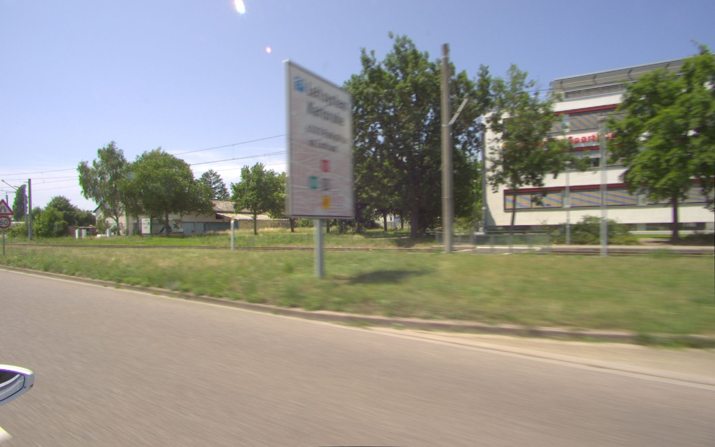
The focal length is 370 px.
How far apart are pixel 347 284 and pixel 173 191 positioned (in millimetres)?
49384

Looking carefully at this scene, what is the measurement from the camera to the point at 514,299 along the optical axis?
6199mm

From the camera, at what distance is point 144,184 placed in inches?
1808

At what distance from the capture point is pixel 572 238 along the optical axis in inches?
842

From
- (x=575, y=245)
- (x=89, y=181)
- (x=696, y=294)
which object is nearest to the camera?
(x=696, y=294)

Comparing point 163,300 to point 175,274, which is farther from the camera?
point 175,274

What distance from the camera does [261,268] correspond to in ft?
34.0

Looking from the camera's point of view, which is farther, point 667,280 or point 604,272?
point 604,272

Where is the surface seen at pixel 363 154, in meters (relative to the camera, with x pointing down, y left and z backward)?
(-5.08, -0.39, -25.31)

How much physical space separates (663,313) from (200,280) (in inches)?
339

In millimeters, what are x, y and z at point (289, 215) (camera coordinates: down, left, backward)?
(-307, 1440, -7696)

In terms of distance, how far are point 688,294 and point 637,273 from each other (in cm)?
242

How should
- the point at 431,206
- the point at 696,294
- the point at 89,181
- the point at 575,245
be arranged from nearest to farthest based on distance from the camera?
the point at 696,294
the point at 575,245
the point at 431,206
the point at 89,181

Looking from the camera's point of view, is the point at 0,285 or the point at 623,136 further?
the point at 623,136

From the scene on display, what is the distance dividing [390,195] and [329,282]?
2122 centimetres

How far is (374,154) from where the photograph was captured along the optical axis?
27671 millimetres

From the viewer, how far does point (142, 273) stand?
9.74 meters

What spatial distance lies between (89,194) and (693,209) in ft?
215

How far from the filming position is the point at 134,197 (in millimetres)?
53289

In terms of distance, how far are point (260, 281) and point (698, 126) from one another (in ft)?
75.8

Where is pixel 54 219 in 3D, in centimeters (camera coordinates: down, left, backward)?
(-160, 4479, -5389)

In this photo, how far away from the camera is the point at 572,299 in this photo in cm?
619

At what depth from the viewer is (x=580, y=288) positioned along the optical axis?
7.32 m
